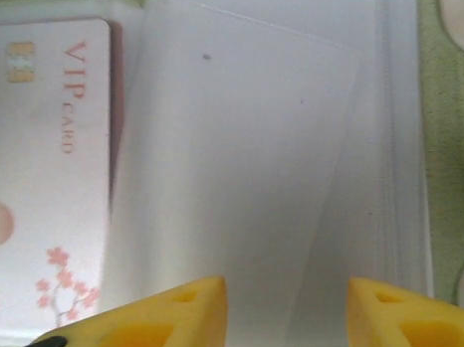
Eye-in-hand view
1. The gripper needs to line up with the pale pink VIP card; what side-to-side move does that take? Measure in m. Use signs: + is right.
-0.070
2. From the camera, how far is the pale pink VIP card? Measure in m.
0.109
